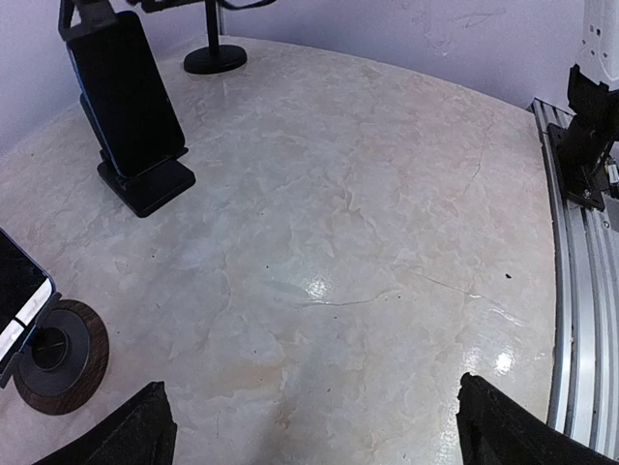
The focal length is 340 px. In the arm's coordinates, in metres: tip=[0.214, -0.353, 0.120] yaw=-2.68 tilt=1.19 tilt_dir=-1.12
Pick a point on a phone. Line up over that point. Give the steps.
Phone: at (132, 116)
Going straight down, the gripper lands at: (308, 445)
Gap right in the image ~ -0.152 m
Gap up in the image ~ 0.220 m
Image right, in the arm's axes = (cos(yaw), sin(yaw)) = (cos(-2.68), sin(-2.68)) = (-0.895, -0.445)
Image up, in the arm's axes = (-sin(yaw), cos(yaw)) = (0.445, -0.895)
Move = gap right * image right + gap up * image up = -0.152 * (-0.895, -0.445) + 0.220 * (0.445, -0.895) = (0.234, -0.129) m
New position = tip + move = (0.214, -0.353) + (0.234, -0.129) = (0.448, -0.482) m
Length of the move = sqrt(0.234**2 + (-0.129)**2) = 0.267 m
Lined up already (within 0.02 m)? 0.267 >= 0.02, so no
